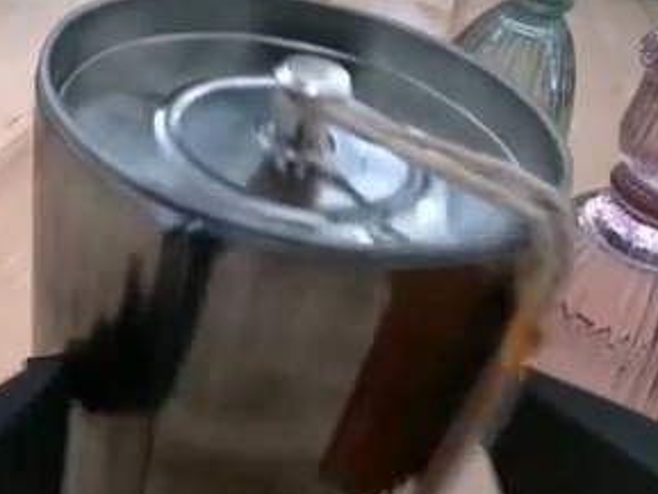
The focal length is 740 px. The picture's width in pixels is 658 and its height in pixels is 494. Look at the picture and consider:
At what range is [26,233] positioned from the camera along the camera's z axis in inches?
8.00

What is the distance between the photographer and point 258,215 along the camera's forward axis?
8.4cm

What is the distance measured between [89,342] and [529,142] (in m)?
0.07

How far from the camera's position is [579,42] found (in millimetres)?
466

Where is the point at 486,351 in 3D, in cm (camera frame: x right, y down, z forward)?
(2.0, 1.4, 10.0)

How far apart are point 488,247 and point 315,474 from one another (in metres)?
0.04

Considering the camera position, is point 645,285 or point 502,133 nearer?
point 502,133

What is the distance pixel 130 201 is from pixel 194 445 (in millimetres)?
35

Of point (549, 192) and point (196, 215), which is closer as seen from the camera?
point (196, 215)

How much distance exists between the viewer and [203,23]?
12.8 cm

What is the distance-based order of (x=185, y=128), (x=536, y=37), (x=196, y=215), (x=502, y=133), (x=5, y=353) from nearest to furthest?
(x=196, y=215) → (x=185, y=128) → (x=502, y=133) → (x=5, y=353) → (x=536, y=37)

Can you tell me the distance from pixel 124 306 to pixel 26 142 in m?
0.17

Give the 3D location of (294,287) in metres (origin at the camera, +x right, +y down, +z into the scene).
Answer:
(-0.004, 0.005, 0.083)

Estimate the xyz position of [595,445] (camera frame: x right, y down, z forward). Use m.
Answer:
(0.028, 0.022, 0.084)

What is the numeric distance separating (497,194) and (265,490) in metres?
0.05

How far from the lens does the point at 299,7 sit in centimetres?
13.6

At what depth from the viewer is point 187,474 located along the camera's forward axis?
0.331 ft

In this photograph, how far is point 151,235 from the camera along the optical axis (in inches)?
3.28

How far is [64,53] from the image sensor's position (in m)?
0.10

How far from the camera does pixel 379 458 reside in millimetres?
105

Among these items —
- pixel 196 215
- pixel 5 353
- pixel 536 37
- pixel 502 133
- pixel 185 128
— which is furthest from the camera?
pixel 536 37

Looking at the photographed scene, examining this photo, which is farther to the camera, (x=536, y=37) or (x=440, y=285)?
(x=536, y=37)
